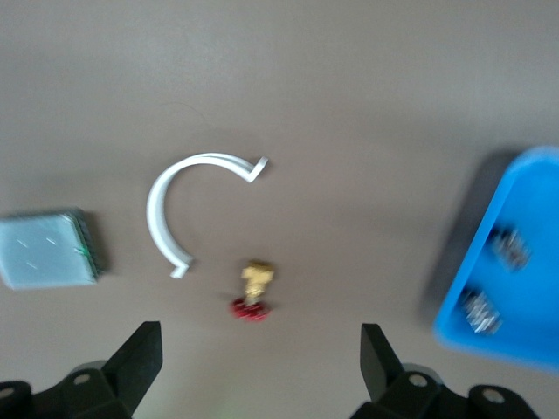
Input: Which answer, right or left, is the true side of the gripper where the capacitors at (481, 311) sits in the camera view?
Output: Right
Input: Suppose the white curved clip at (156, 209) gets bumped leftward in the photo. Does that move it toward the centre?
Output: No
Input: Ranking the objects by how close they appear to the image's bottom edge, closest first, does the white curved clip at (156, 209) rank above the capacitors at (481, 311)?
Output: No
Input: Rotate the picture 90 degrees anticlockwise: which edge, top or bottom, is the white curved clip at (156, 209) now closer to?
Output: Bottom
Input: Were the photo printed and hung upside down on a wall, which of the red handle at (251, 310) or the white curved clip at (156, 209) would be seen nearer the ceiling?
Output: The red handle
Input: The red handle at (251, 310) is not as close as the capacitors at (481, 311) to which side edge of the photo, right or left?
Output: Right
